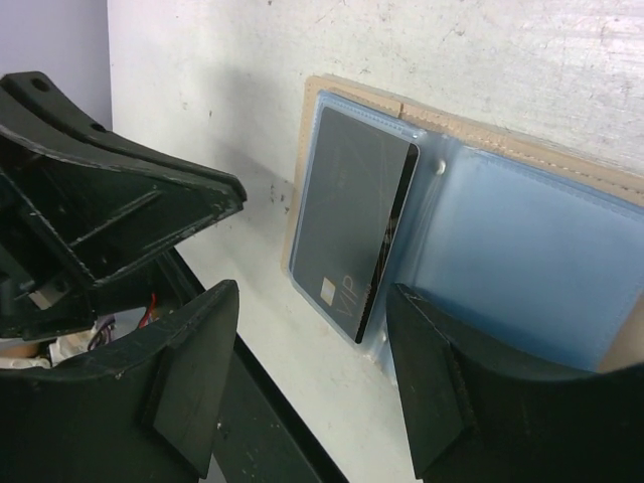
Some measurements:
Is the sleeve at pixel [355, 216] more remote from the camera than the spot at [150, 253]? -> no
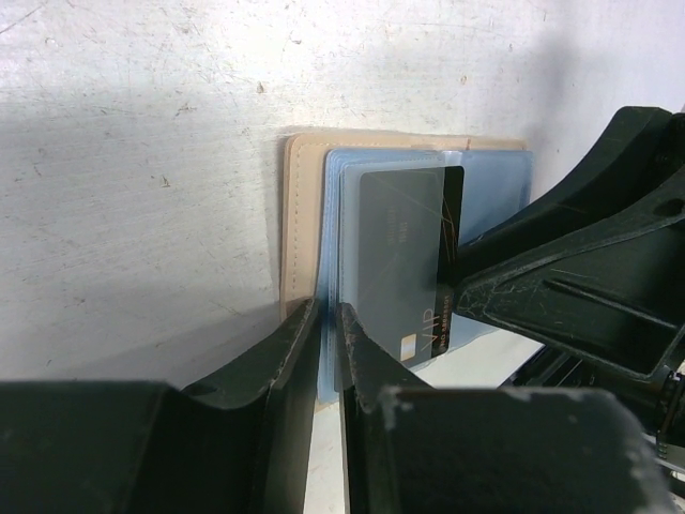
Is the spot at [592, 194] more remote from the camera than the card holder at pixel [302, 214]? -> yes
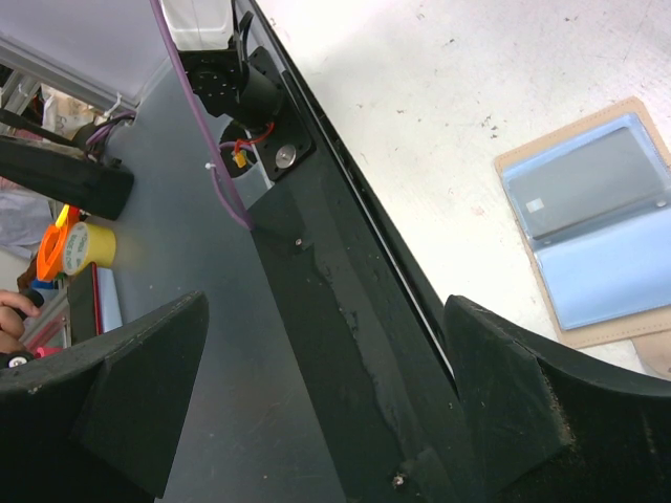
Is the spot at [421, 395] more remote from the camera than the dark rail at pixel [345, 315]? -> no
